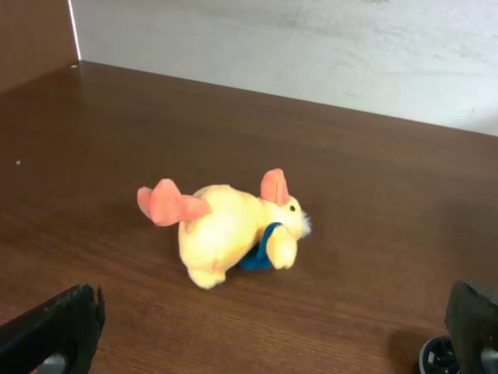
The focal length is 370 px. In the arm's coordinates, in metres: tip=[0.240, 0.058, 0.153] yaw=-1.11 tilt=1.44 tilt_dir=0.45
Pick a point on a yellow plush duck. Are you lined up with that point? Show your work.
Yellow plush duck: at (242, 229)
Where the gripper would land, going straight down: below the image
Gap right in the image ≈ -0.016 m
Gap up in the image ≈ 0.148 m
Image right, in the arm's axes = (cos(yaw), sin(yaw)) = (cos(-1.11), sin(-1.11)) = (0.445, -0.896)
Image up, in the arm's axes = (-sin(yaw), cos(yaw)) = (0.896, 0.445)
Move = gap right * image right + gap up * image up = -0.016 * (0.445, -0.896) + 0.148 * (0.896, 0.445) = (0.125, 0.080) m
New position = tip + move = (0.240, 0.058) + (0.125, 0.080) = (0.365, 0.138) m
Length of the move = sqrt(0.125^2 + 0.080^2) = 0.148 m
Lined up (within 0.02 m)? 0.148 >= 0.02, so no
